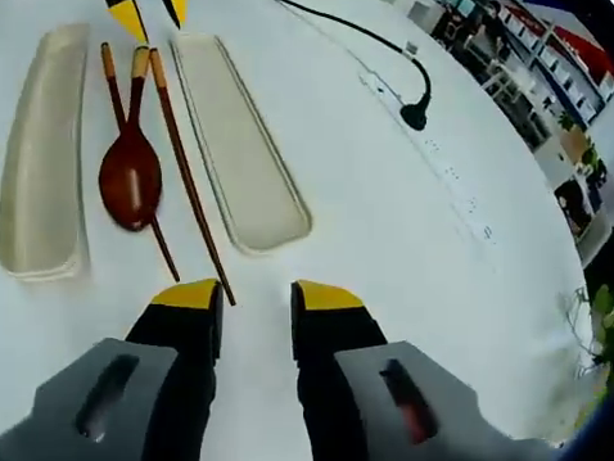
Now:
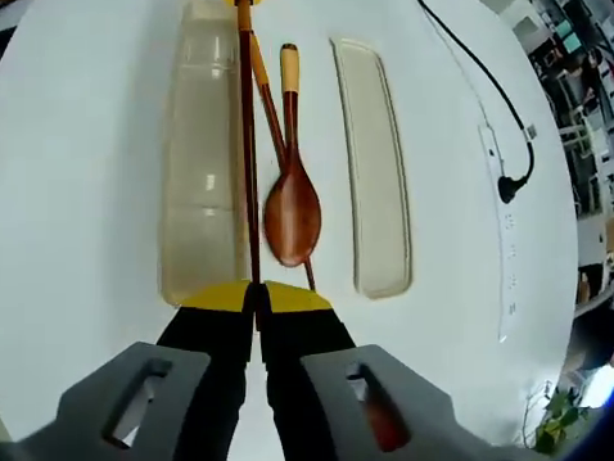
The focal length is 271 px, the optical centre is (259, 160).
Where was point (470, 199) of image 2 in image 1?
[368, 134]
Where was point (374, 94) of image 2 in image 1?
[218, 66]
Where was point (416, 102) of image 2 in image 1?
[271, 64]
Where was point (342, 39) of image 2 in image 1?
[180, 34]
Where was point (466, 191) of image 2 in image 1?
[359, 127]
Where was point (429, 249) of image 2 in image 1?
[327, 189]
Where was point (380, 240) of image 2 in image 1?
[251, 188]
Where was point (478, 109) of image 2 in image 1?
[354, 61]
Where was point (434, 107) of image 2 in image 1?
[294, 65]
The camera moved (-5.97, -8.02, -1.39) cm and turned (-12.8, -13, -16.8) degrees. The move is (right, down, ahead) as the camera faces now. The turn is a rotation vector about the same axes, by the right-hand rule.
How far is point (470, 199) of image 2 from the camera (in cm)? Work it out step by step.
Match in image 1: (368, 134)
Lens distortion: too large to triangulate
Depth by eye ≈ 22.6 cm
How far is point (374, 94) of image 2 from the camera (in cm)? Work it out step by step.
Match in image 1: (218, 66)
Lens distortion: too large to triangulate
Depth by eye ≈ 23.6 cm
